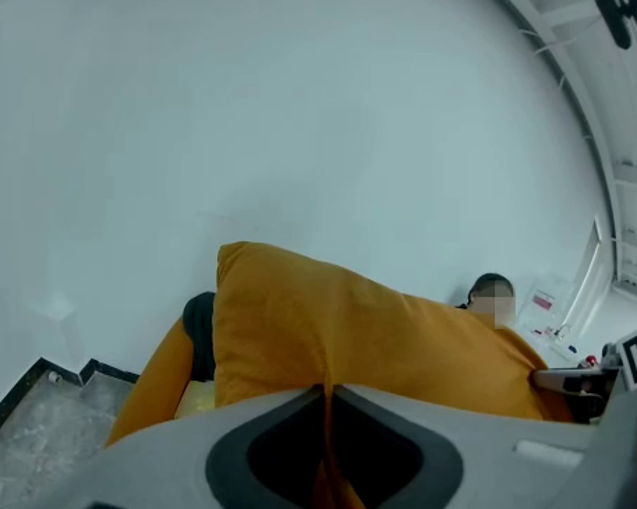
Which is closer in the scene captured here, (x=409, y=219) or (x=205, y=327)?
(x=205, y=327)

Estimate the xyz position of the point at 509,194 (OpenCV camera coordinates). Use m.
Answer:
(1.034, -0.366, 0.905)

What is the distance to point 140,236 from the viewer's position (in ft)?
2.034

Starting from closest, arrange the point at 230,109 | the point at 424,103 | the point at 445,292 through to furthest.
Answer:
the point at 230,109, the point at 424,103, the point at 445,292

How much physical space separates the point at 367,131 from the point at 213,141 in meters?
0.514

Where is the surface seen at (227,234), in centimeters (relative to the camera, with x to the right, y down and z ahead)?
(-30.8, -7.1, 69.5)

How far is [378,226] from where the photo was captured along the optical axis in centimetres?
79.9

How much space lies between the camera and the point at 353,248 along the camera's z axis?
80.1cm

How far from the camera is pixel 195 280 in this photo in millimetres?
703

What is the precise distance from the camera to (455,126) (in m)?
0.756

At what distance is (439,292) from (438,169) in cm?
58.2

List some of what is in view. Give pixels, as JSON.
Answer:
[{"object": "pillow", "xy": [353, 342]}]

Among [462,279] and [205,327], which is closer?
[205,327]

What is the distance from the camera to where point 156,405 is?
1.247 feet

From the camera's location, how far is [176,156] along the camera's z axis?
23.35 inches

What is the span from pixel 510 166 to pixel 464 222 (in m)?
0.474

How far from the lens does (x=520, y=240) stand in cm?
101.1

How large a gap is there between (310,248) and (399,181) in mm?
428
